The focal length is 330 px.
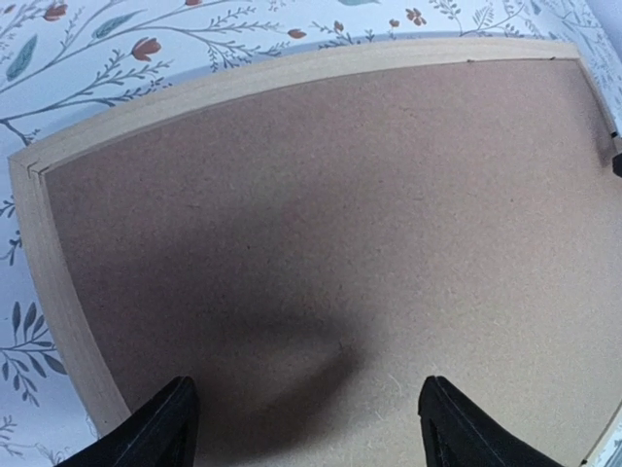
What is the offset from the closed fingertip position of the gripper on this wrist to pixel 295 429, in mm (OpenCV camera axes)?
(-5, 25, 18)

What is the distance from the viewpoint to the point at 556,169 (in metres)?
0.170

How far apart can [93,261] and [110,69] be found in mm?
94

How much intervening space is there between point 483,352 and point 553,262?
0.075 meters

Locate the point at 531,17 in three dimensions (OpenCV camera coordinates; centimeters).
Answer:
(23.2, -22.0, 24.2)

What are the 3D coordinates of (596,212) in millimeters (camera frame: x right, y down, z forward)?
(211, -12, 179)

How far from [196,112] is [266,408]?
0.119m

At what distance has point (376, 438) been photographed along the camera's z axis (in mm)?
117

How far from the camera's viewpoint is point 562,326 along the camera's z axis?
153mm

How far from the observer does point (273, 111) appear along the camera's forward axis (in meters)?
0.132

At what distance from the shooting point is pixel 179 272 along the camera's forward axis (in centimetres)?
11.4

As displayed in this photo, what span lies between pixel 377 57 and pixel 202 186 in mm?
108

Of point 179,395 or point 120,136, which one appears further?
point 120,136

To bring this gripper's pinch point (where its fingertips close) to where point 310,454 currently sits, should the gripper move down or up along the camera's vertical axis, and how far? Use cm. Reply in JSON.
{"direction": "down", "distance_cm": 3.7}

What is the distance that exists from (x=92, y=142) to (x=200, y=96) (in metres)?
0.049

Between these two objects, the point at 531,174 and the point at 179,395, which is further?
the point at 531,174

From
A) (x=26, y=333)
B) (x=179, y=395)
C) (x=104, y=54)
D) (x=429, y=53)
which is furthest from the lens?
(x=429, y=53)

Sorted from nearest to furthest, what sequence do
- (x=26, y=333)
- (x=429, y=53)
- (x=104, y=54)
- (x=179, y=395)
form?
(x=179, y=395), (x=26, y=333), (x=104, y=54), (x=429, y=53)

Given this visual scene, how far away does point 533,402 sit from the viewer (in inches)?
5.54

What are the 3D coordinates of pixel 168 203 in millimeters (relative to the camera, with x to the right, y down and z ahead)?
(-52, -9, 117)

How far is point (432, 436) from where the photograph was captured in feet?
0.267

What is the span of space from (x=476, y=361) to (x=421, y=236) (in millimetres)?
66

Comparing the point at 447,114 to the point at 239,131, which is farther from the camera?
the point at 447,114

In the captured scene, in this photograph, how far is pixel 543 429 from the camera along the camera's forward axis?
0.142 m

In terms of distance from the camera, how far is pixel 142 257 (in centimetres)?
11.2

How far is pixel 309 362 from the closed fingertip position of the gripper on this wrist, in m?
0.024

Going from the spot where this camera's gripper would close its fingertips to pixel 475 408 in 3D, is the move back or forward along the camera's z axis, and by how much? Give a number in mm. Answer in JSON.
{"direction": "back", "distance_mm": 24}
